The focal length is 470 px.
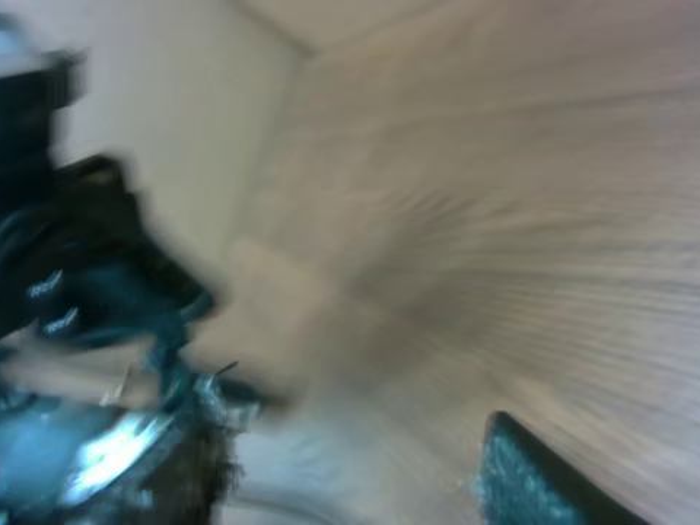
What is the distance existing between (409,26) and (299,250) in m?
0.335

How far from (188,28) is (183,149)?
212mm

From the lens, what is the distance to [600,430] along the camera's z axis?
267mm

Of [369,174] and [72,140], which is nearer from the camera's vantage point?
[369,174]

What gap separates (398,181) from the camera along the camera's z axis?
523mm

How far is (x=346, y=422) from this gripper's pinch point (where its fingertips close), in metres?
0.387

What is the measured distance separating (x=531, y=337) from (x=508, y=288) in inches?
1.76

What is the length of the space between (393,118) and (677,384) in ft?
1.408

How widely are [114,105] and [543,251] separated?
30.10 inches

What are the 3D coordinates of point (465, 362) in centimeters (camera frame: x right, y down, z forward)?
(9.0, 7.7, 36.3)

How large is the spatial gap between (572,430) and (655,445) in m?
0.047

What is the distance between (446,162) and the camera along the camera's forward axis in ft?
1.515

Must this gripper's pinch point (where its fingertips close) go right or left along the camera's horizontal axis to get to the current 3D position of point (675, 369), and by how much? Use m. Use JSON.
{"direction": "right", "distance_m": 0.171}

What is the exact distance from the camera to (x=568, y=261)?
31.9 centimetres

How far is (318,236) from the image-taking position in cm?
64.0

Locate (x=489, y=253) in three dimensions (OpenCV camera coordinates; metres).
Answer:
(0.112, -0.008, 0.379)

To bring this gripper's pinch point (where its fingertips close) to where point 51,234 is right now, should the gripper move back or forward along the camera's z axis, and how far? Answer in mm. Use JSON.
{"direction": "forward", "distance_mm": 96}

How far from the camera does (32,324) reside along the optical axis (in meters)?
0.206

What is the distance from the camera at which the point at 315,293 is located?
59.7 centimetres

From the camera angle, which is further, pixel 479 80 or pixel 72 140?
pixel 72 140

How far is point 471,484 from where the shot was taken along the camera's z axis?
1.064ft

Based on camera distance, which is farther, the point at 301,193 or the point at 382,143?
the point at 301,193

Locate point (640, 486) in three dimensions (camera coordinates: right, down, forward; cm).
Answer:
(15.2, 11.7, 24.1)

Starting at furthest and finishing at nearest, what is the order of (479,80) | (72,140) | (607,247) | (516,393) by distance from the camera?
(72,140)
(479,80)
(516,393)
(607,247)

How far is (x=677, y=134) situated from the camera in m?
0.284

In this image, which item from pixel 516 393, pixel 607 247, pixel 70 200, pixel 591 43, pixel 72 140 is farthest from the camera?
pixel 72 140

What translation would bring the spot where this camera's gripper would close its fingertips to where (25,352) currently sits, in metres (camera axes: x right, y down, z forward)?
(-0.146, 0.005, 0.117)
